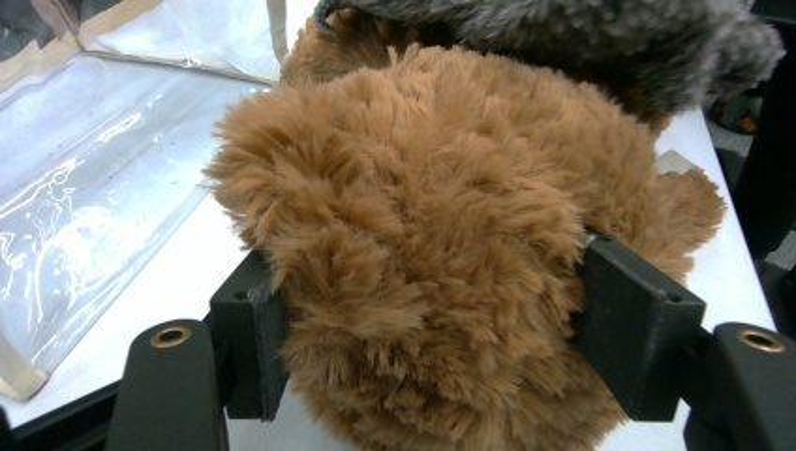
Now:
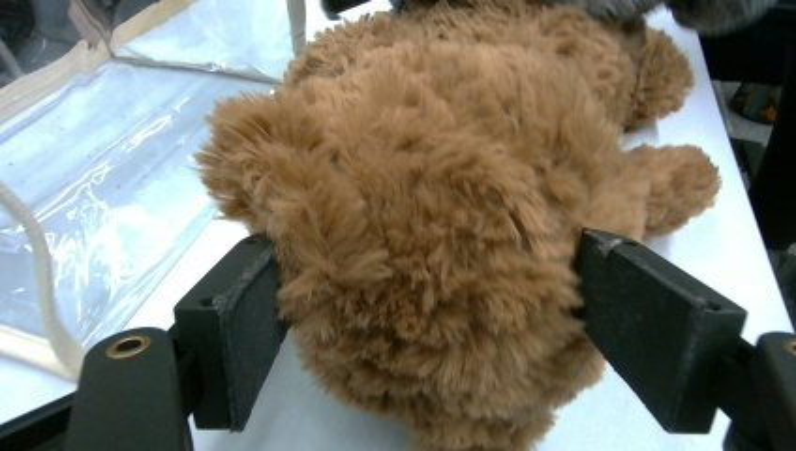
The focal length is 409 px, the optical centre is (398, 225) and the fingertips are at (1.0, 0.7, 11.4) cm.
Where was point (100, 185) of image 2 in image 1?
[62, 185]
